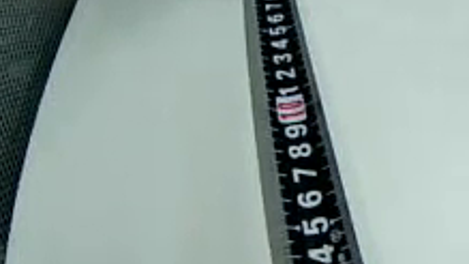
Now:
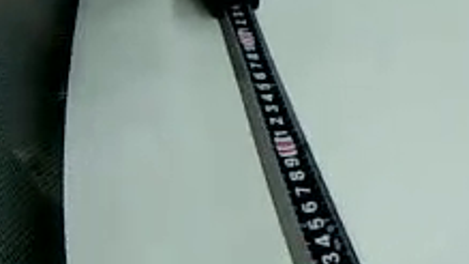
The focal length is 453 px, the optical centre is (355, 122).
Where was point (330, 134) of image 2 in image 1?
[373, 123]
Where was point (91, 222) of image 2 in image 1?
[41, 222]
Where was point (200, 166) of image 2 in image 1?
[183, 159]
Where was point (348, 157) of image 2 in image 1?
[394, 159]
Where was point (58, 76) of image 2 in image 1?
[60, 44]
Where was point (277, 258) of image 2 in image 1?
out of view
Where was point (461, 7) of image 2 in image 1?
out of view
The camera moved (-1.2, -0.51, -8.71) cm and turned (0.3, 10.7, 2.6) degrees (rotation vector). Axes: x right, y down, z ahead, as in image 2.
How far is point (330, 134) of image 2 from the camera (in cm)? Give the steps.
In image 1: (373, 123)
Lens distortion: small
With the camera's turn undone = (373, 123) rotated by (-0.3, -10.7, -2.6) degrees = (288, 127)
Shift in x = 288 − 330 = -42 px
Pixels from centre = 288 − 355 = -67 px
Depth = (focal length × move right − pixels from centre × move ahead) / shift = (453 × (-1.2) − (-67) × (-8.71)) / (-42) = (-543.6 − 583.57) / (-42) = -1127.17 / (-42) = 26.8 cm
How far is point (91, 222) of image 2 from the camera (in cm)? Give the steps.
In image 1: (41, 222)
Lens distortion: too large to triangulate
Depth ≈ 21.6 cm
